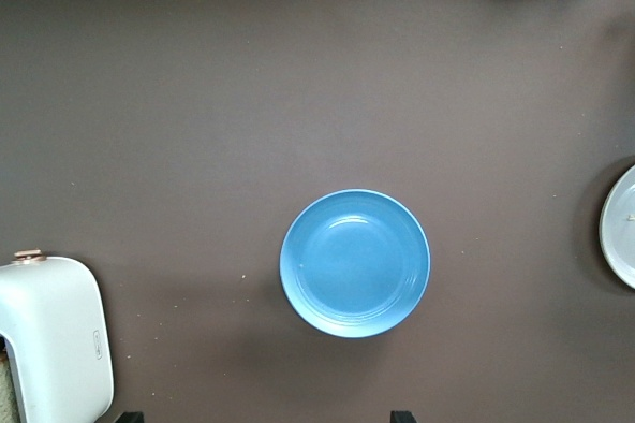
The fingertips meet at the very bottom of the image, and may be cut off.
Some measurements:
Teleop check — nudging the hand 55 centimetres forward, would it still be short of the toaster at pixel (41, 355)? No
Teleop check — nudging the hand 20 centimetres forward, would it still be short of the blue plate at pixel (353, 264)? Yes
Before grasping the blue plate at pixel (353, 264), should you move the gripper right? Yes
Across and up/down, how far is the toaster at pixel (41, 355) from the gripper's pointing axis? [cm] The gripper should go 25.3 centimetres left and 5.8 centimetres down.
